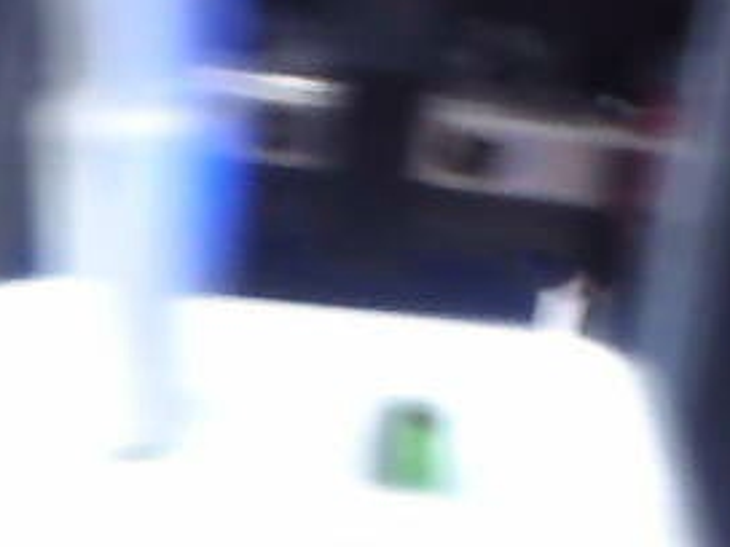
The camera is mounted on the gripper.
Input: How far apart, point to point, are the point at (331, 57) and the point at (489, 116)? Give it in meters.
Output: 0.017 m.
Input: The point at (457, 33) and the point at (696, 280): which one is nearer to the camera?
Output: The point at (696, 280).
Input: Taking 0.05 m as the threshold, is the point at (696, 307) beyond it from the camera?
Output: Yes.
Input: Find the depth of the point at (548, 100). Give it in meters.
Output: 0.126 m.
